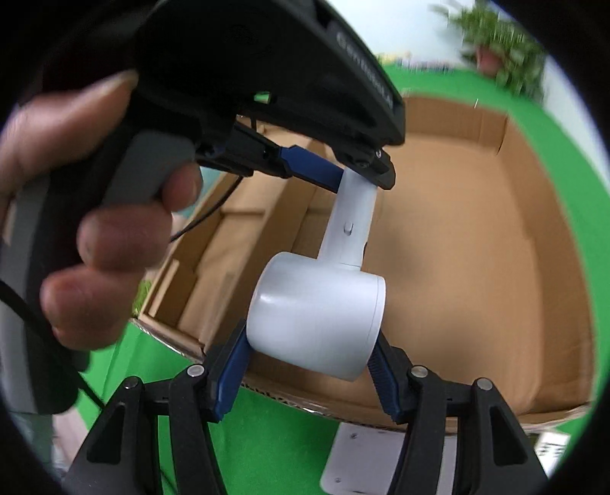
- Euclidean the surface at x=347, y=186–the green cloth at x=275, y=437: 188 millimetres.
- the green cloth at x=275, y=437 vs the surface at x=488, y=235 closest: The green cloth at x=275, y=437.
- the surface at x=169, y=313 distance from lens: 164 millimetres.
- the surface at x=420, y=238 distance to camera: 197 millimetres.
- camera range to the surface at x=260, y=320: 98 millimetres.
- depth reading for the surface at x=347, y=186: 134 millimetres.
- camera-to-surface at x=296, y=181 distance: 208 millimetres.
- distance between the surface at x=420, y=238 and the surface at x=488, y=235: 76 millimetres.
